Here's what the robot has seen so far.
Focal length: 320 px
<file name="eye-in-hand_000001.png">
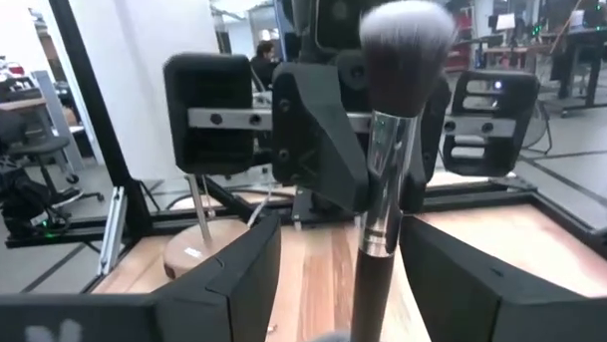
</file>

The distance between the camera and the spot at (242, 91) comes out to 165 mm.
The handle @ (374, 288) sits 111 mm from the camera.
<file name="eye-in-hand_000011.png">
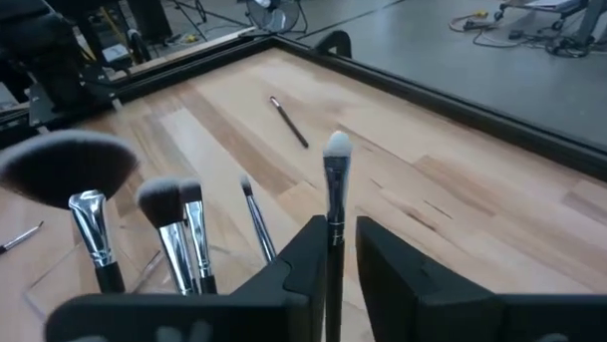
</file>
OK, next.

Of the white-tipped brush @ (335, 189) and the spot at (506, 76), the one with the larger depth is the spot at (506, 76).
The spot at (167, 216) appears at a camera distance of 176 mm.
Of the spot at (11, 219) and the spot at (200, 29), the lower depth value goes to the spot at (11, 219).
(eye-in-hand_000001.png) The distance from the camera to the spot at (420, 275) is 89 mm.
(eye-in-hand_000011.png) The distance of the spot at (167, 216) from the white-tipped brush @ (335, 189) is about 114 mm.
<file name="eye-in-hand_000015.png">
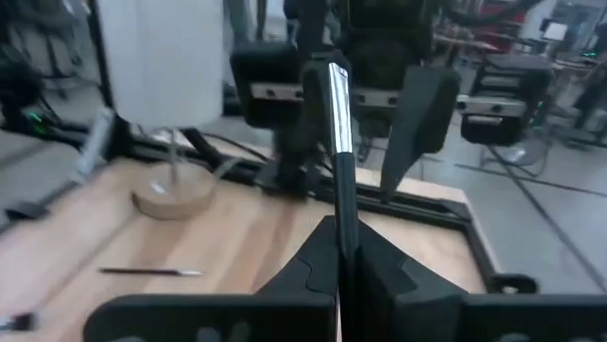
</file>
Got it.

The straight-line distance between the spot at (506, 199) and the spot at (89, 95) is 3813 mm.
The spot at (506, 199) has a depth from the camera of 2511 mm.
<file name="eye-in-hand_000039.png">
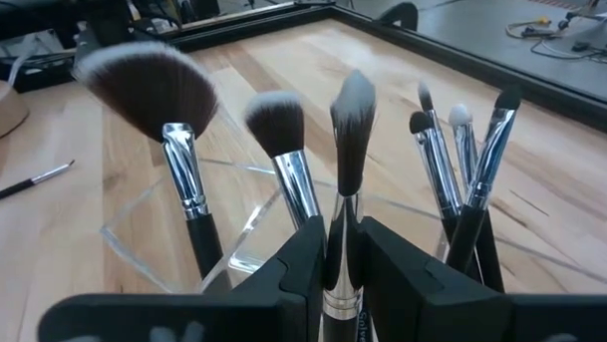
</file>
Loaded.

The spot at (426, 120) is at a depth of 108 mm.
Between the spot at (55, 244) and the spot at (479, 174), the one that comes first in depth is the spot at (479, 174).
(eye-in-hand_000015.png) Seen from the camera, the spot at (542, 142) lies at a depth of 2914 mm.
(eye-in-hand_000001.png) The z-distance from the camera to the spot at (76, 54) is 511 mm.
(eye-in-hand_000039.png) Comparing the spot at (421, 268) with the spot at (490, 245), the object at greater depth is the spot at (490, 245).
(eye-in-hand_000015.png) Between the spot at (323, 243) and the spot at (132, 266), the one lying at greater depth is the spot at (132, 266).
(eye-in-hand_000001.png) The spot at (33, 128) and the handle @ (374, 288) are 4456 mm apart.
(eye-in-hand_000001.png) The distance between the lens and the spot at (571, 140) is 3026 mm.
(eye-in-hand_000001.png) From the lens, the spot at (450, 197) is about 588 mm away.
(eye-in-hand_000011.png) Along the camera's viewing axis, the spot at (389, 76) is 443 mm out.
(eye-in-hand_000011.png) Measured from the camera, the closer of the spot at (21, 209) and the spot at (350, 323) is the spot at (350, 323).
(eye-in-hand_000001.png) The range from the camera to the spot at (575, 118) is 3594 mm.
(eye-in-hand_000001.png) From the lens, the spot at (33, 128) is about 3464 mm away.
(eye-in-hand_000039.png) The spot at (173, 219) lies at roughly 243 mm from the camera.
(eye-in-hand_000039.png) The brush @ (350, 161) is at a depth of 85 mm.
